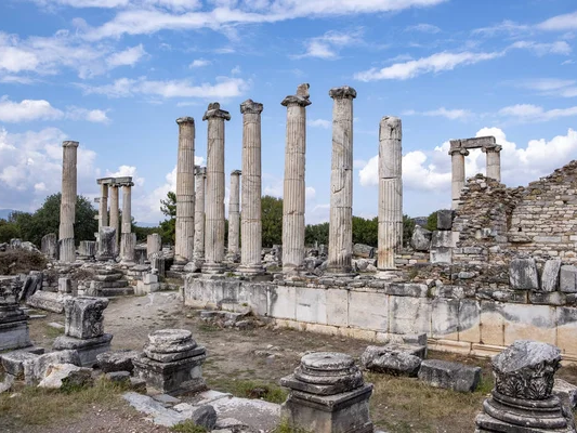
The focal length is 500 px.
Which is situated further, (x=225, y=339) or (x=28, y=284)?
(x=28, y=284)

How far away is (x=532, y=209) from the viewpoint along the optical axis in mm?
18537

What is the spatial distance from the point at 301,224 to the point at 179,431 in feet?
32.8

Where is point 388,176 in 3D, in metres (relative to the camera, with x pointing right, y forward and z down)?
(2.62, 13.17, -1.04)

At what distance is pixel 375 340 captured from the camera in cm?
1128

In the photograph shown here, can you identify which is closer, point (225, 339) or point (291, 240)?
point (225, 339)

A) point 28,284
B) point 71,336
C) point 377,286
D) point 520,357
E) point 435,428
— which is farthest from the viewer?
point 28,284

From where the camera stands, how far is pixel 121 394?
680cm

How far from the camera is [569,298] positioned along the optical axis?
29.8ft

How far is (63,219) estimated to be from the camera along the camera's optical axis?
2473 centimetres

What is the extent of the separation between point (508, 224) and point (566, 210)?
2.00 meters

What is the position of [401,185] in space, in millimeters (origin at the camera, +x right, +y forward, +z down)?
(2984, 13260, -817)

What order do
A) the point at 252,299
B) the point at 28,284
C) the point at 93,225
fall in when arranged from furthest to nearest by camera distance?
the point at 93,225 > the point at 28,284 > the point at 252,299

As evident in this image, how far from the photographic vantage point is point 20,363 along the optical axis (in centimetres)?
819

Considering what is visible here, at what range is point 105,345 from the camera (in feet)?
30.8

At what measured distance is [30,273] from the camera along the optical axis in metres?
19.3

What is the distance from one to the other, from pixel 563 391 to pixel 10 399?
734 centimetres

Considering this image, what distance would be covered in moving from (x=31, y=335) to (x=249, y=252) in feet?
20.9

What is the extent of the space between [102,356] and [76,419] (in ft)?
7.07

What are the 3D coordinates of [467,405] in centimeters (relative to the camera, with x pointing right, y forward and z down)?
(249, 695, 263)

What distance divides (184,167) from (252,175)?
5.03 meters

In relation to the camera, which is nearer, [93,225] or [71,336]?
[71,336]

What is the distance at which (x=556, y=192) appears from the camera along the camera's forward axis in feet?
59.5
